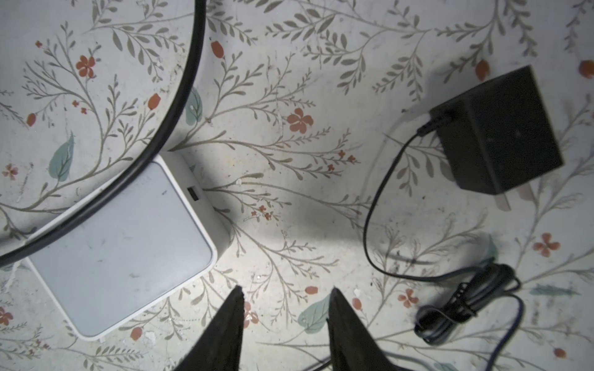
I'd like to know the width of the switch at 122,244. 61 mm.
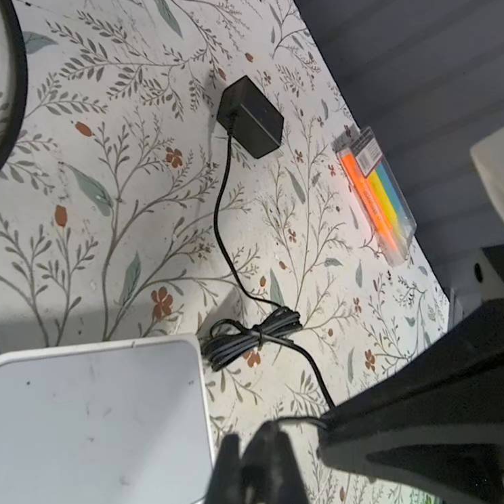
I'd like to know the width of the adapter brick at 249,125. 41 mm.
